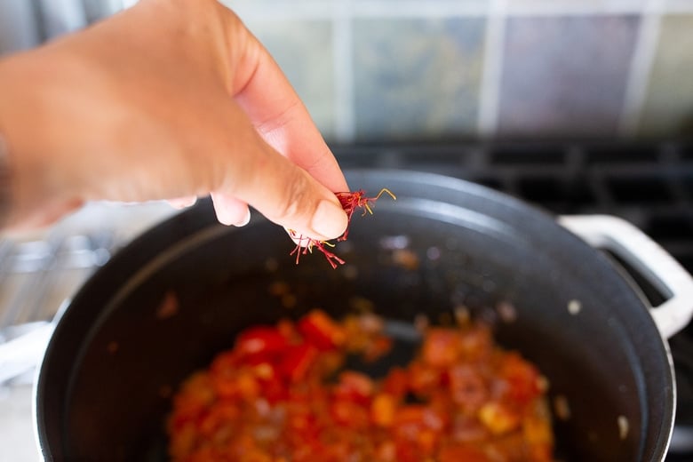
Operator: Which of the point at <55, 172> or the point at <631, 178> is the shorter distance from the camera?
A: the point at <631, 178>
B: the point at <55, 172>
Robot: B
Operator: Tell me if the wall tile at pixel <566, 75> is nearer to the camera than 0.33 meters.
A: Yes
B: No
Robot: B
Operator: 0.28 meters: is the point at <331, 314> farther than that from the camera?
A: Yes
B: No
Robot: A
Operator: Need depth of the point at <561, 121> from the camera.
A: 0.452 meters
B: 1.352 meters
C: 0.938 meters
D: 0.651 meters
Robot: D
Operator: So how far is the point at <631, 178> from the wall tile at pixel <566, 75>?
A: 0.287 meters
B: 0.153 meters
C: 0.043 meters
D: 0.081 meters
Robot: D
